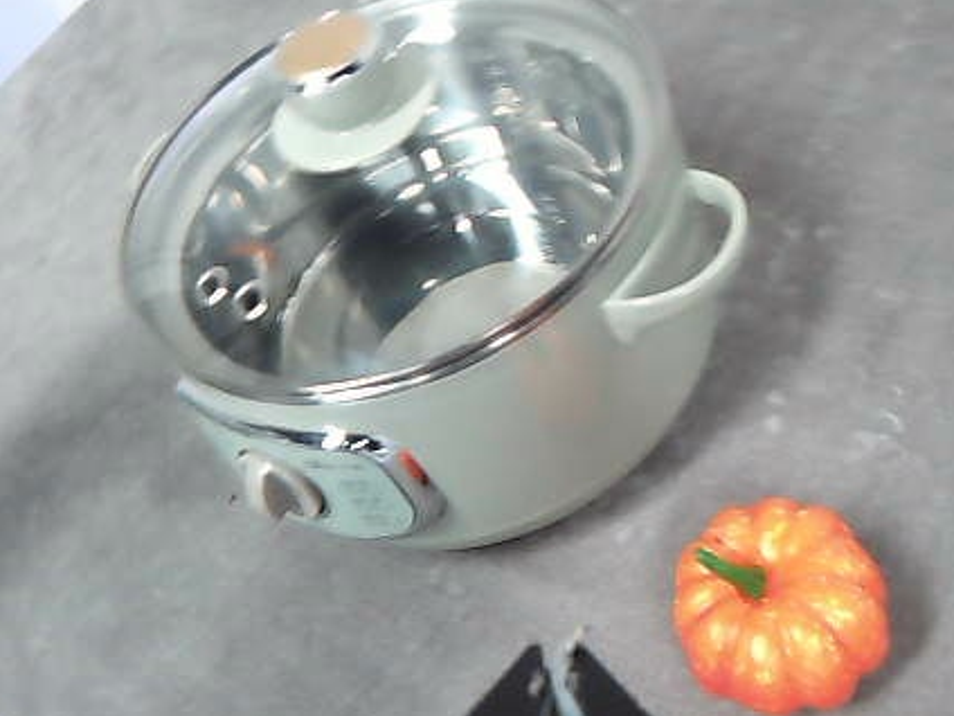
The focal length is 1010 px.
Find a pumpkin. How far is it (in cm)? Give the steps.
Position in the image: (779, 606)
Endpoints: (673, 606), (889, 606)
Size in the image = 889 − 673 = 216 px
True size ≈ 7.8 cm
Depth = focal length × true size / size in the image = 1010 × 7.8 / 216 = 36.5 cm
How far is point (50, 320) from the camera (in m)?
0.657
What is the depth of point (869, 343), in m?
0.478
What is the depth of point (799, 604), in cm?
36.5
